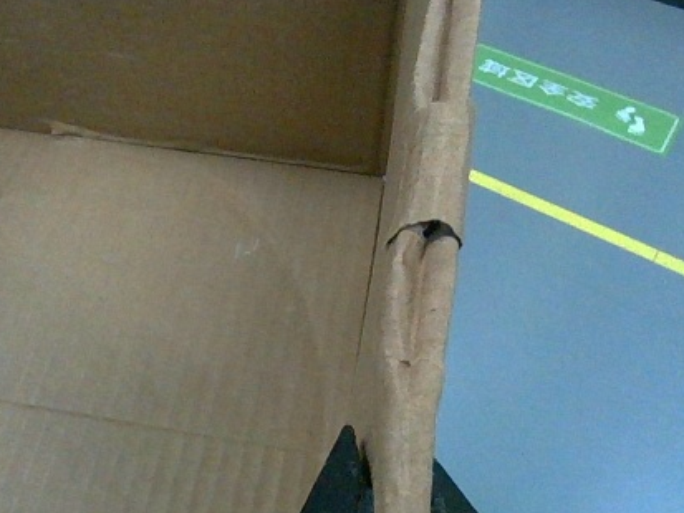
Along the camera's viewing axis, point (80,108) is 31.4 cm out.
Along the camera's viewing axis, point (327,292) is 28.6 cm out.
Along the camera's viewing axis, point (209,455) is 24.9 cm out.
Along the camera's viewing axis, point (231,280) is 29.1 cm out.
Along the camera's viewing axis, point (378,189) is 31.5 cm out.
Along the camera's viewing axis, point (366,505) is 7.7 cm out.
